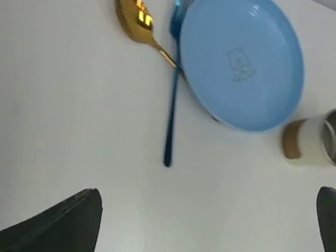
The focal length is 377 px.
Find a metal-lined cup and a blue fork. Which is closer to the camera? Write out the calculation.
Metal-lined cup: at (322, 139), depth ≈ 52.3 cm
Blue fork: at (172, 91), depth ≈ 45.8 cm
Compare the depths: 45.8 < 52.3
Closer: blue fork
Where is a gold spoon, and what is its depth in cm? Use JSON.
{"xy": [138, 18], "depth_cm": 41.7}
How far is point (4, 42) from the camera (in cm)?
36.2
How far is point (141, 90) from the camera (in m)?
0.436
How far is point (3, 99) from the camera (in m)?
0.358
